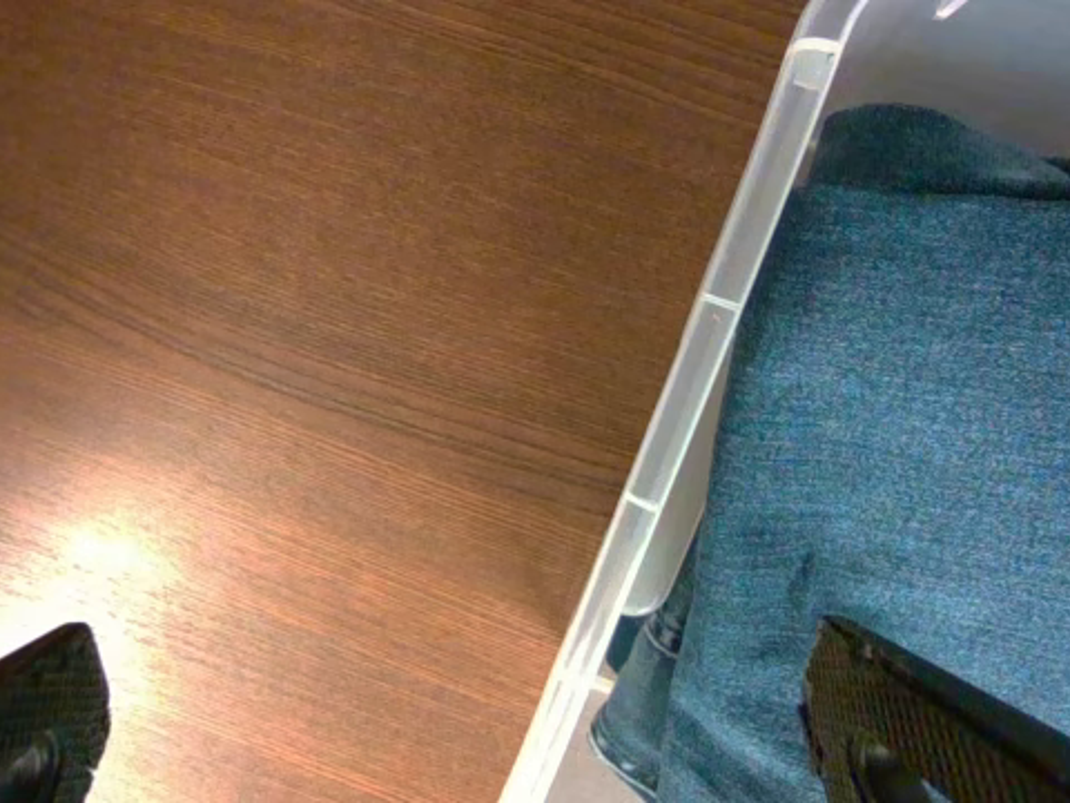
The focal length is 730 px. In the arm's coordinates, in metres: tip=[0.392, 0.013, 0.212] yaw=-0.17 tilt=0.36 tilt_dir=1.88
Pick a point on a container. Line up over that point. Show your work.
Container: pixel (1046, 70)
Going straight down, the gripper lands at: (546, 415)
Offset right in the image ≈ 0.177 m
Offset up in the image ≈ 0.134 m
Image right, in the arm's axes = (cos(yaw), sin(yaw)) = (cos(-0.17), sin(-0.17)) = (0.986, -0.169)
Image up, in the arm's axes = (-sin(yaw), cos(yaw)) = (0.169, 0.986)
Move = offset right × image right + offset up × image up = 0.177 × (0.986, -0.169) + 0.134 × (0.169, 0.986) = (0.197, 0.102) m
New position = tip + move = (0.392, 0.013) + (0.197, 0.102) = (0.589, 0.115) m
Distance to move = √(0.197² + 0.102²) = 0.222 m
Already lined up (within 0.02 m)? 0.222 ≥ 0.02, so no
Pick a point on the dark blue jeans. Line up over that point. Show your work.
Dark blue jeans: pixel (941, 498)
Going straight down, the gripper lands at: (546, 415)
Offset right in the image ≈ 0.101 m
Offset up in the image ≈ 0.002 m
Image right, in the arm's axes = (cos(yaw), sin(yaw)) = (cos(-0.17), sin(-0.17)) = (0.986, -0.169)
Image up, in the arm's axes = (-sin(yaw), cos(yaw)) = (0.169, 0.986)
Move = offset right × image right + offset up × image up = 0.101 × (0.986, -0.169) + 0.002 × (0.169, 0.986) = (0.100, -0.015) m
New position = tip + move = (0.392, 0.013) + (0.100, -0.015) = (0.492, -0.002) m
Distance to move = √(0.100² + (-0.015)²) = 0.101 m
Already lined up (within 0.02 m)? 0.101 ≥ 0.02, so no
